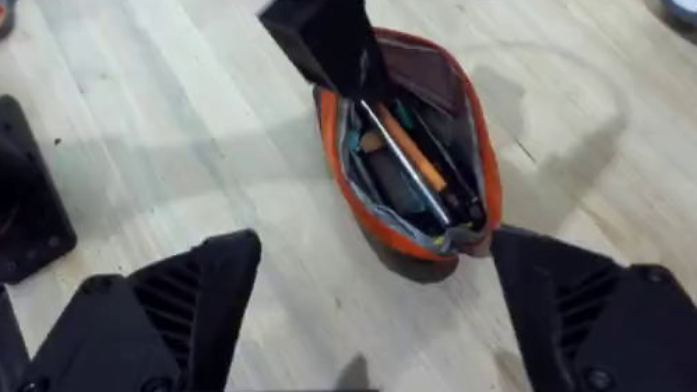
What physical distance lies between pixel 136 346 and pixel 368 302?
0.31 m

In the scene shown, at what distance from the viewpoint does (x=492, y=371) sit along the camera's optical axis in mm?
378

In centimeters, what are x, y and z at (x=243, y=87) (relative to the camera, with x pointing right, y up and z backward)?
(-10.4, 10.9, -51.9)

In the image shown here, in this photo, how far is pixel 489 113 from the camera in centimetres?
46.8

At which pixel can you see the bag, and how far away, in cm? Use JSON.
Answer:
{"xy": [408, 155], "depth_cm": 41.6}

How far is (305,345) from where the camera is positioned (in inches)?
16.00

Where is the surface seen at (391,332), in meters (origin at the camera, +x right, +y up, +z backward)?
(0.034, -0.108, -0.401)

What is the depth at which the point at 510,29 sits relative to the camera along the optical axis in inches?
19.81

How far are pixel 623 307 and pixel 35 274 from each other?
0.49m

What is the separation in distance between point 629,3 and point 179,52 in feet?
1.51

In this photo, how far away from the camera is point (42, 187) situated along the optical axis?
1.604 feet

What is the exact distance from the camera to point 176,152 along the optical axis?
0.50m

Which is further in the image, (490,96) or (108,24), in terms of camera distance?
(108,24)

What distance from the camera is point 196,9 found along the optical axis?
0.57 metres

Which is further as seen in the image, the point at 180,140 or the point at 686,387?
the point at 180,140

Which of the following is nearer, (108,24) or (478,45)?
(478,45)

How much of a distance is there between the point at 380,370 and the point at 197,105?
0.31 meters

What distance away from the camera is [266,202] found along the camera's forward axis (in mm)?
463
